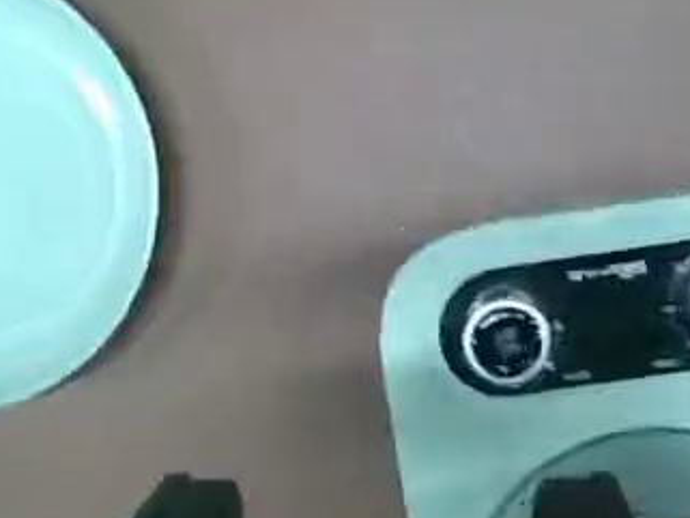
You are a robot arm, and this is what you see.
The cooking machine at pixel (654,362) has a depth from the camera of 12 inches.
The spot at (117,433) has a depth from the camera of 16 inches.
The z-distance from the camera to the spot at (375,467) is 15 inches.
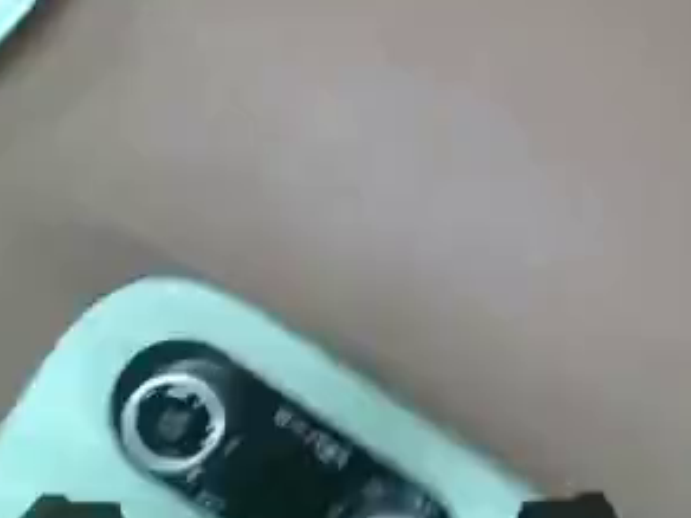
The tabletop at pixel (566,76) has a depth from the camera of 15 inches.
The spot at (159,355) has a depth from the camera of 13 inches.
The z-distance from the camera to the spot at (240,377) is 13 inches.
